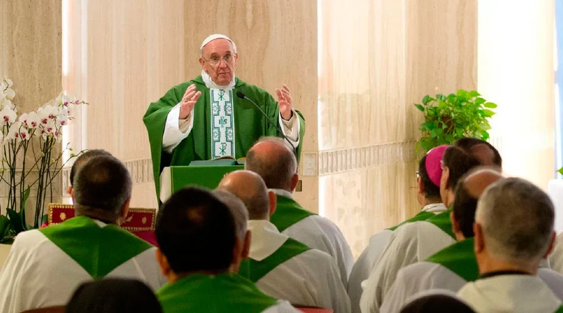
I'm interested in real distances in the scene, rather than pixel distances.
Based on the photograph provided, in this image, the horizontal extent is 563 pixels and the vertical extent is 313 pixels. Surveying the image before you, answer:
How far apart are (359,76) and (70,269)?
40.5 feet

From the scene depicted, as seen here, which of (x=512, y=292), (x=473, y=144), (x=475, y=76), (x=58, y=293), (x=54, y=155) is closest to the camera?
(x=512, y=292)

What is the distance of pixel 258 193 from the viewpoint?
7.28 metres

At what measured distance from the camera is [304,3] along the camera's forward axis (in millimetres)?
17469

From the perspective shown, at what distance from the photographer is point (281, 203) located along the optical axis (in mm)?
8992

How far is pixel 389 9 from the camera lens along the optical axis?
20.5 m

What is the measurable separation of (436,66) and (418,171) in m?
13.6

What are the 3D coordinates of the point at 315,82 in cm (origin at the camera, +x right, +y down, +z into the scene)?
(32, -70, 1747)

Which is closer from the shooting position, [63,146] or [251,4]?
[63,146]

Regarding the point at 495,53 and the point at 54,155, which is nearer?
the point at 54,155

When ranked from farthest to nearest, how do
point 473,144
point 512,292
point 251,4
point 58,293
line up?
point 251,4, point 473,144, point 58,293, point 512,292

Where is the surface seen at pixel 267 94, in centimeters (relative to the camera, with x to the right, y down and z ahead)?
(-11, -47, 1415)

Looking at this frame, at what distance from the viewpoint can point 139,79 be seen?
57.0 feet

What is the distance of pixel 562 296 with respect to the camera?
19.4ft

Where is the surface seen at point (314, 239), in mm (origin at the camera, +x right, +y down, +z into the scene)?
(163, 403, 9031)

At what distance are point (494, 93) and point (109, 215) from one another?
1760 cm

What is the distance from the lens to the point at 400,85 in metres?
21.2

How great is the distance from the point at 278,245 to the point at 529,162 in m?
18.4

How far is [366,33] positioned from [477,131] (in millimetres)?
2280

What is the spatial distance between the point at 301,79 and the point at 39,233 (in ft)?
34.2

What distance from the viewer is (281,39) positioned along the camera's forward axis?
17656mm

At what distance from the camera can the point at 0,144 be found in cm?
1189

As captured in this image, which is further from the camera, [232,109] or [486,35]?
[486,35]
